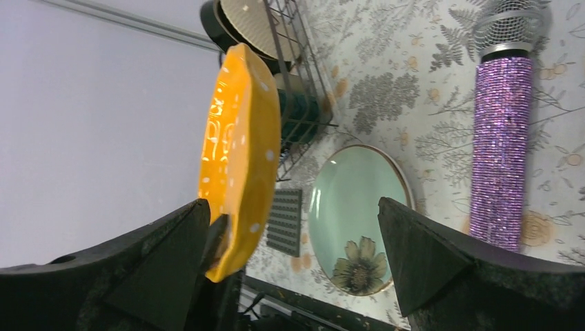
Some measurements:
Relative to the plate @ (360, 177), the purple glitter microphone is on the right in the image.
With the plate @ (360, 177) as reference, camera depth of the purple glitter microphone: closer.
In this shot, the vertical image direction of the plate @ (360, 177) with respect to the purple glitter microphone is down.
